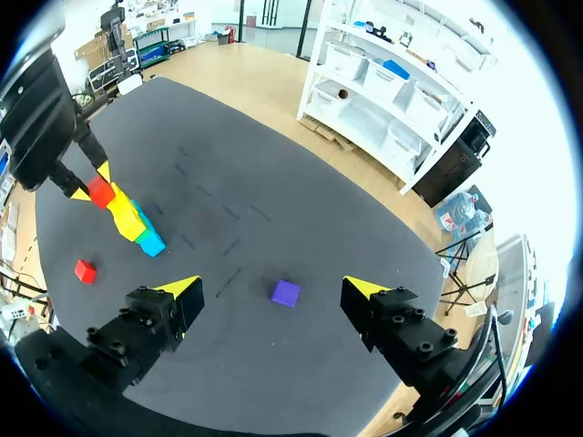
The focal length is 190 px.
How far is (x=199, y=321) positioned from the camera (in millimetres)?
225

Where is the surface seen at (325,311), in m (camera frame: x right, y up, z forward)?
(0.069, -0.149, 0.256)

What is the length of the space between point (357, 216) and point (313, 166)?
133mm

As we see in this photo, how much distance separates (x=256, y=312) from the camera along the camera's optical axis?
0.245 metres

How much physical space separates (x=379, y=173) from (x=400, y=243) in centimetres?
129.1

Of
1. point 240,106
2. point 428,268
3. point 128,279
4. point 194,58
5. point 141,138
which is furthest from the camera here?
point 194,58

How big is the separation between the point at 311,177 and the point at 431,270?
33.4 centimetres

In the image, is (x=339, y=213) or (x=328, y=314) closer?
(x=328, y=314)

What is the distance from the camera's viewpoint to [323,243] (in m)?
0.308

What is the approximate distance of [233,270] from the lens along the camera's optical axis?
268mm

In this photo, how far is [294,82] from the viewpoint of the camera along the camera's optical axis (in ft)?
6.374

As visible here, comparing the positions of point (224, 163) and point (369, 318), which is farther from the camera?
point (224, 163)

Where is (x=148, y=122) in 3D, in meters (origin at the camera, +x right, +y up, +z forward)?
(-0.360, 0.247, 0.394)

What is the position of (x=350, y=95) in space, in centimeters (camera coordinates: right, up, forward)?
(56.1, 93.4, 125.3)

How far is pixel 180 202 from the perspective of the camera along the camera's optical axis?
0.305 metres

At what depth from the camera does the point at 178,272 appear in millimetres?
252

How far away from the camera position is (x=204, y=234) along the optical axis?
0.287 m

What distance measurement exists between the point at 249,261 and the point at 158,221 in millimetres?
172

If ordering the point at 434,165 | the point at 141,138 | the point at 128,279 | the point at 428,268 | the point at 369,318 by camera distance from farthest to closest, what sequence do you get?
1. the point at 434,165
2. the point at 141,138
3. the point at 428,268
4. the point at 128,279
5. the point at 369,318

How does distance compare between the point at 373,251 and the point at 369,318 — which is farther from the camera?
the point at 373,251

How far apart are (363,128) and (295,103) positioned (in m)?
0.734

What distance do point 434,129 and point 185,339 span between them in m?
1.529

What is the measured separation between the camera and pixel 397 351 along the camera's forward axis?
0.150 feet
